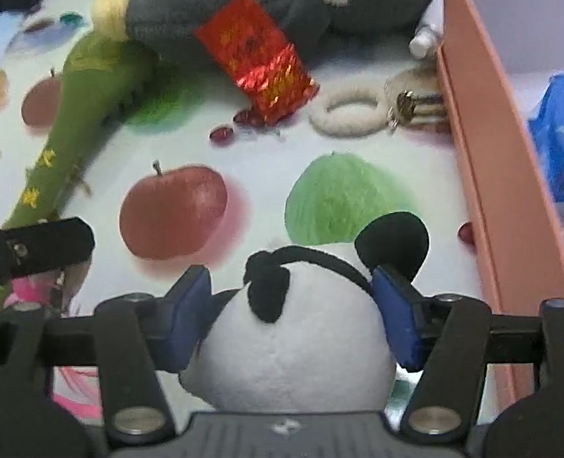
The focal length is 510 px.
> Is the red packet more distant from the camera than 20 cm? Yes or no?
Yes.
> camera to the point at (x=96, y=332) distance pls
8.5 cm.
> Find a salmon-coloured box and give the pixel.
(x=484, y=155)
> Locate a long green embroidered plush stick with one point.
(x=76, y=115)
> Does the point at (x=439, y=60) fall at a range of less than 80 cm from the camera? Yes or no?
Yes.
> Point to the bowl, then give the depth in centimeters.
I'd need a view that shows the bowl, and this one doesn't.
